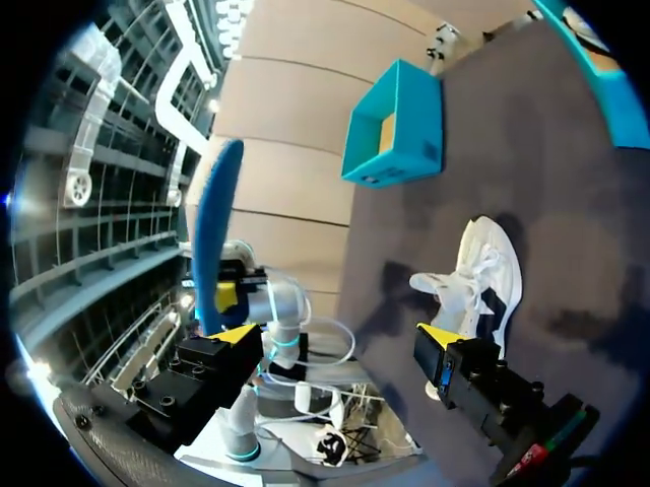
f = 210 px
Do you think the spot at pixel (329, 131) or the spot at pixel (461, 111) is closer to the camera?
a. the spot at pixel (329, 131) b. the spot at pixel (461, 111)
b
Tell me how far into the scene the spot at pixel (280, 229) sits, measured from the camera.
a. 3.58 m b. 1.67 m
b
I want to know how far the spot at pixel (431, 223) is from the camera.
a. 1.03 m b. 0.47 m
b
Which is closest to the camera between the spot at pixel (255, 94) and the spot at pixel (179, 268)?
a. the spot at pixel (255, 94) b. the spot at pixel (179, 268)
a
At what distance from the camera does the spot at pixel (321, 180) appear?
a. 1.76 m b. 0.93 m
a
